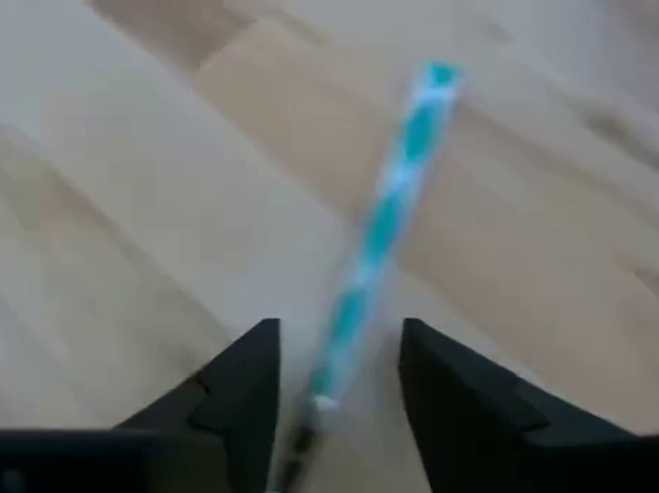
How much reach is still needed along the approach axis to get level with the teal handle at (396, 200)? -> 0.030 m
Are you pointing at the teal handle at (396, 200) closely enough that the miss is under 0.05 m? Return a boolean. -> true
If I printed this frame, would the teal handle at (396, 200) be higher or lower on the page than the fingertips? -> higher
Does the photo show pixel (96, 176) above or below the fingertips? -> above
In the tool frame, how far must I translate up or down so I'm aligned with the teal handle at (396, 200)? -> up by 0.025 m
